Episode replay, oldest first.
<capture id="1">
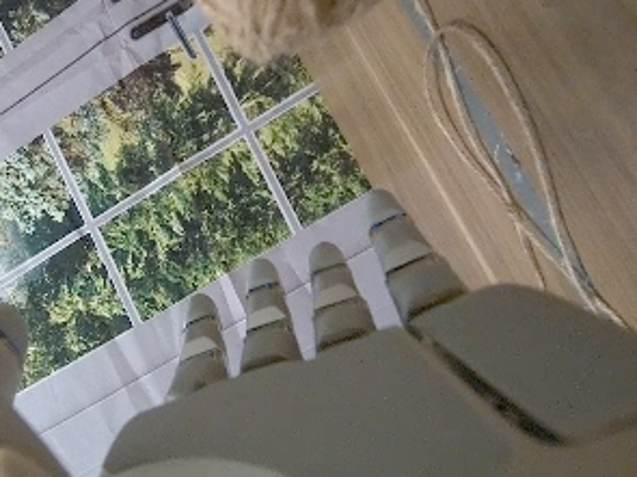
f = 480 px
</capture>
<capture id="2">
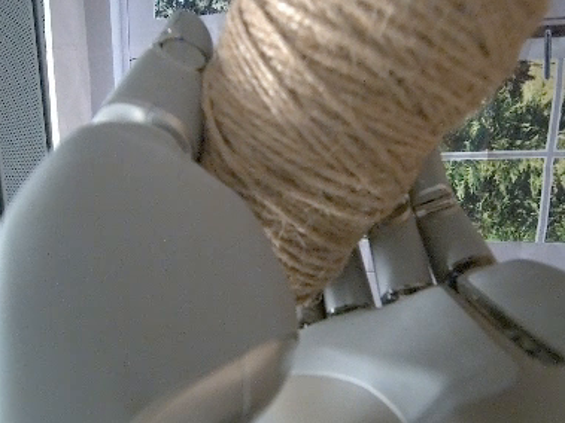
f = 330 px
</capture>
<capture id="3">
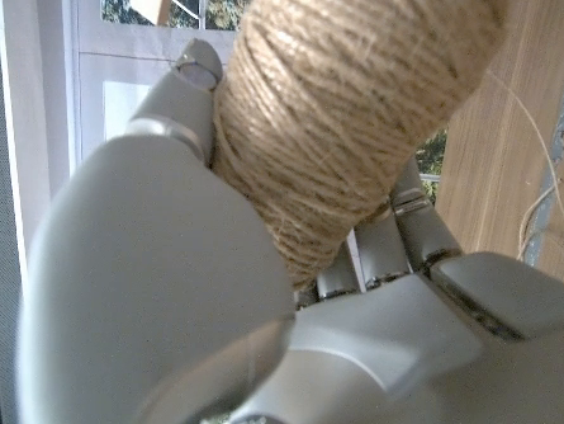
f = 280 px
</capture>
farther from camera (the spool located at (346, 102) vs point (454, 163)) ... Point (454, 163)
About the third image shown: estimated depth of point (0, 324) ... 1.138 m
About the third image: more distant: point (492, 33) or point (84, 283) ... Point (492, 33)
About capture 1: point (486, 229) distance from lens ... 0.336 m
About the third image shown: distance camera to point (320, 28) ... 0.063 m
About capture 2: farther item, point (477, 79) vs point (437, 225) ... Point (437, 225)
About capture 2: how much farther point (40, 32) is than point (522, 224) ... 0.810 m
